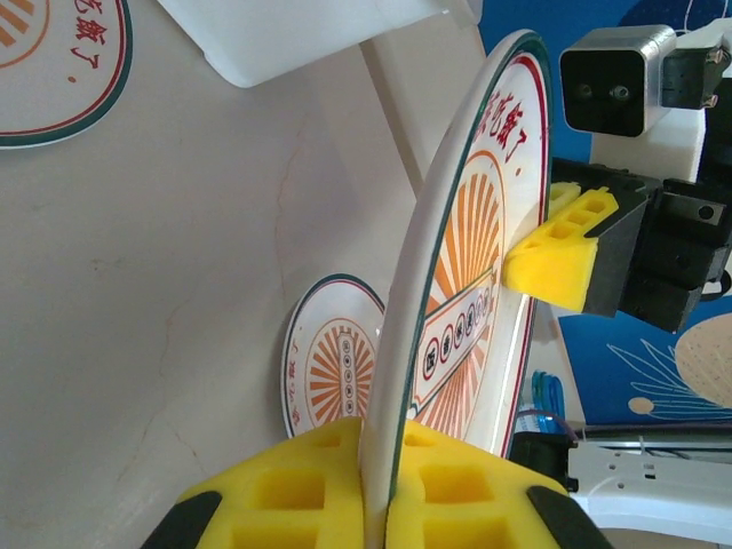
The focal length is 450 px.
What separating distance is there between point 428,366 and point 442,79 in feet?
1.787

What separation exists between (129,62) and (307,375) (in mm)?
233

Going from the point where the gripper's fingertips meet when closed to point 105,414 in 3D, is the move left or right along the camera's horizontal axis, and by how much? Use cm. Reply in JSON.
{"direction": "left", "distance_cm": 12.8}

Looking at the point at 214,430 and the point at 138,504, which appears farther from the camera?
the point at 214,430

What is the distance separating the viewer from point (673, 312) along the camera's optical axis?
0.693 feet

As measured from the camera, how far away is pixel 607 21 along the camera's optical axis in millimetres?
508

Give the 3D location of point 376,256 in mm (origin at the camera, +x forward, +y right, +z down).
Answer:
(483, 11, -18)

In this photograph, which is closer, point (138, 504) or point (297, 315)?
point (138, 504)

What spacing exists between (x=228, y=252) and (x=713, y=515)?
1.430 ft

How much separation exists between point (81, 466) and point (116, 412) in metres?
0.027

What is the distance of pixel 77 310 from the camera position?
0.698 feet

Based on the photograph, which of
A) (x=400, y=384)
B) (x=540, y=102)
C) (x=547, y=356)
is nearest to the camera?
(x=400, y=384)

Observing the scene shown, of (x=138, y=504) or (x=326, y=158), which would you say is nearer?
(x=138, y=504)

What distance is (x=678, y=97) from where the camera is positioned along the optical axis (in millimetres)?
195

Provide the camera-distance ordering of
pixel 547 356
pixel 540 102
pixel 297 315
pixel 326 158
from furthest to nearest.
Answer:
1. pixel 547 356
2. pixel 326 158
3. pixel 297 315
4. pixel 540 102

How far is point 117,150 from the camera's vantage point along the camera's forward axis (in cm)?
24.5

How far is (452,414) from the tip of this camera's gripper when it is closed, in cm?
8.8

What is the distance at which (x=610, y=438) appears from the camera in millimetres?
704

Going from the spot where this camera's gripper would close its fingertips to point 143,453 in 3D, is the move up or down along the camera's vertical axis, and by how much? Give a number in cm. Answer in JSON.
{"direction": "down", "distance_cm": 5.7}

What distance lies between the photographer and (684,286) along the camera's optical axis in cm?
20.7

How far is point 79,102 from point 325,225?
0.218 meters

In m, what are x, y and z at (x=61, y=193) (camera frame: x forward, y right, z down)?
(0.216, -0.148, -0.039)

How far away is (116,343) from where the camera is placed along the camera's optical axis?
0.227m

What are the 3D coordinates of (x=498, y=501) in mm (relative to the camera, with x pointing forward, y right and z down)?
(61, 18, 31)

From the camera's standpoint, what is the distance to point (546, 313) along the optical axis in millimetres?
707

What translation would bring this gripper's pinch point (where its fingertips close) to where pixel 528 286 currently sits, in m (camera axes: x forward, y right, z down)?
(0.097, 0.067, -0.029)

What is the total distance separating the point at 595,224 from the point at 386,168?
1.236ft
